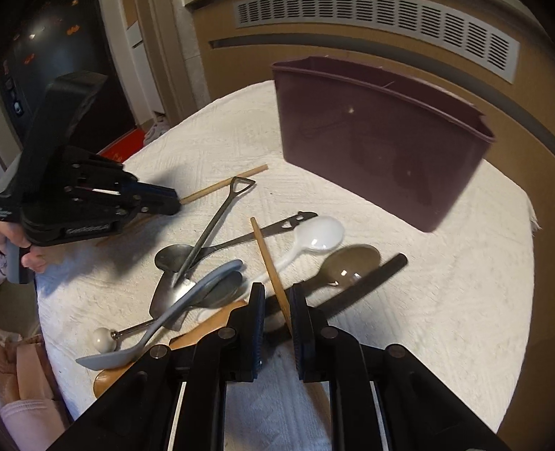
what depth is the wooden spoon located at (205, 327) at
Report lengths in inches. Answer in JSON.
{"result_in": 5.0}
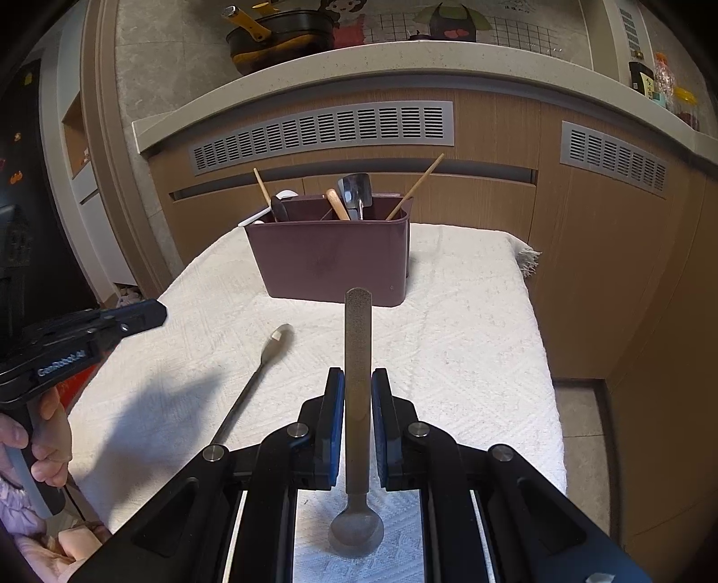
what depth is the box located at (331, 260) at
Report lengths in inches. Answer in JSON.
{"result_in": 11.4}
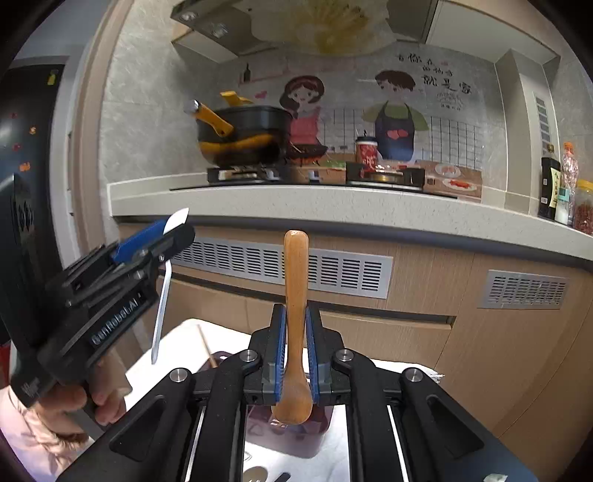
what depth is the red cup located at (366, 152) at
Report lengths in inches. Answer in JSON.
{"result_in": 29.3}
